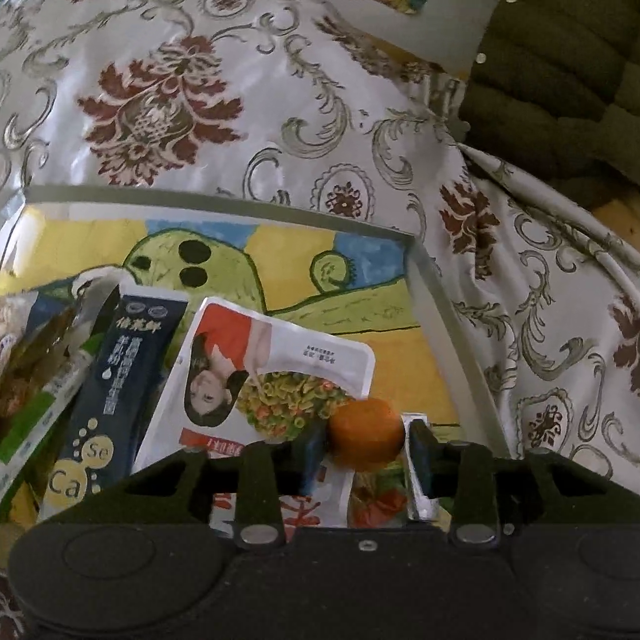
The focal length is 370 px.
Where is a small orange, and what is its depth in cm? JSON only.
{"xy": [365, 430], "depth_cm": 13.3}
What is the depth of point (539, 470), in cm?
8.0
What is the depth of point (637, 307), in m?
0.31
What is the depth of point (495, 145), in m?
0.50
